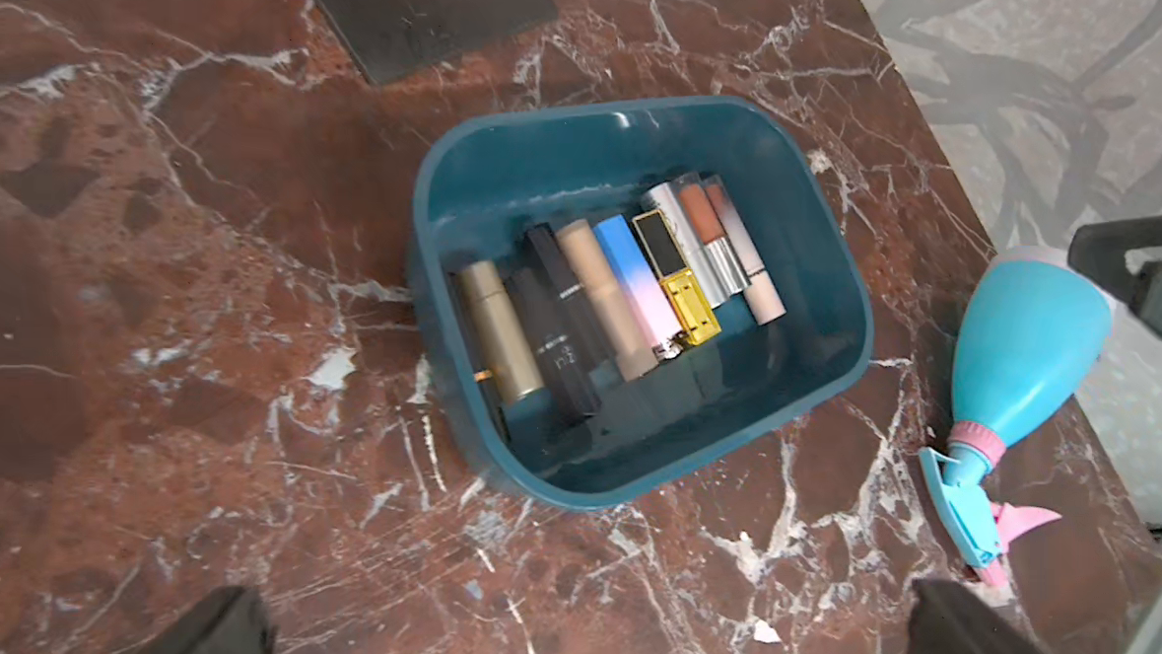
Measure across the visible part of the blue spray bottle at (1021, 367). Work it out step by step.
True span ≈ 20.9 cm
Edge pixels: (967, 561), (1054, 251)
Apparent span = sqrt((1054 - 967)^2 + (561 - 251)^2) = 322 px
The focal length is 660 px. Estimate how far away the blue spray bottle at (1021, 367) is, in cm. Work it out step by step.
Distance from the camera = focal length * true span / apparent span = 660 * 20.9 / 322 = 42.8 cm
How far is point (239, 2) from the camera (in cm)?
33.6
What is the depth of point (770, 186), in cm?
41.4
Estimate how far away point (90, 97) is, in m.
0.286
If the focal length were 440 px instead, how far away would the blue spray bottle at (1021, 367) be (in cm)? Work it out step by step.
Distance from the camera = focal length * true span / apparent span = 440 * 20.9 / 322 = 28.6 cm
